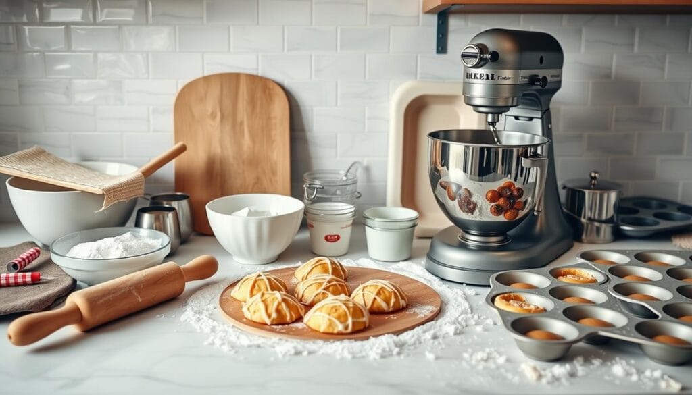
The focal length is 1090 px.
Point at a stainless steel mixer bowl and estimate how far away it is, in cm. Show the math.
Pixel: (484, 175)
Opposite edges: (429, 160), (541, 198)
Size in pixels = sqrt((541 - 429)^2 + (198 - 160)^2) = 118 px
Physical size: about 18.2 cm
Depth = focal length * physical size / size in pixels = 1090 * 18.2 / 118 = 168.1 cm
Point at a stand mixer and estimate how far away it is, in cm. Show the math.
Pixel: (500, 164)
Opposite edges: (484, 284), (517, 31)
Size in pixels = sqrt((517 - 484)^2 + (284 - 31)^2) = 255 px
Physical size: about 39.6 cm
Depth = focal length * physical size / size in pixels = 1090 * 39.6 / 255 = 169.3 cm
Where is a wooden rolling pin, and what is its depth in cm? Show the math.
Pixel: (113, 299)
Opposite edges: (9, 336), (217, 263)
Size in pixels = sqrt((217 - 9)^2 + (336 - 263)^2) = 220 px
Physical size: about 30.9 cm
Depth = focal length * physical size / size in pixels = 1090 * 30.9 / 220 = 153.1 cm
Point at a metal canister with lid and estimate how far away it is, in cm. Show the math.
Pixel: (592, 208)
Opposite edges: (588, 173), (599, 243)
Size in pixels = sqrt((599 - 588)^2 + (243 - 173)^2) = 71 px
Physical size: about 12.3 cm
Depth = focal length * physical size / size in pixels = 1090 * 12.3 / 71 = 188.8 cm
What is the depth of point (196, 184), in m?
1.978
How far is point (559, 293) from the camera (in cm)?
157.1
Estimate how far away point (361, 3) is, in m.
1.953
